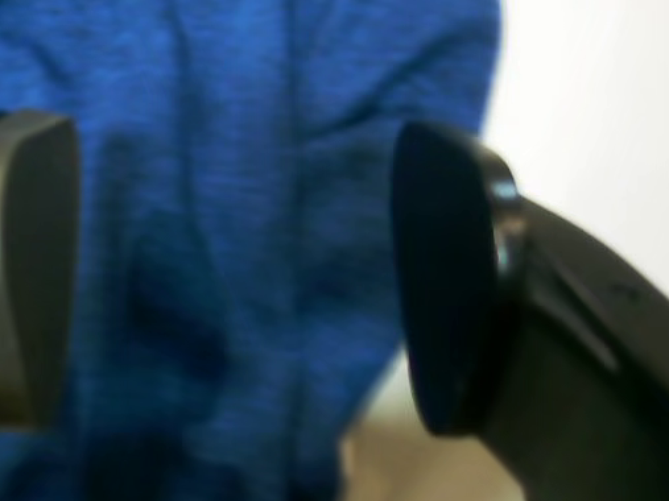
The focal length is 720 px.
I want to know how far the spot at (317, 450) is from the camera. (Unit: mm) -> 186 millimeters
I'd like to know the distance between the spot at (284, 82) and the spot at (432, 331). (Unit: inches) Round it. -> 4 inches
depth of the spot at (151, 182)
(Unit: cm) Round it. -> 17 centimeters
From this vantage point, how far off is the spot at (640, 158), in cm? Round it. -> 20 centimeters
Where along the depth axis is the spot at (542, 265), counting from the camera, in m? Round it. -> 0.09 meters
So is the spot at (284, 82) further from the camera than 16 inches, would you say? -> No
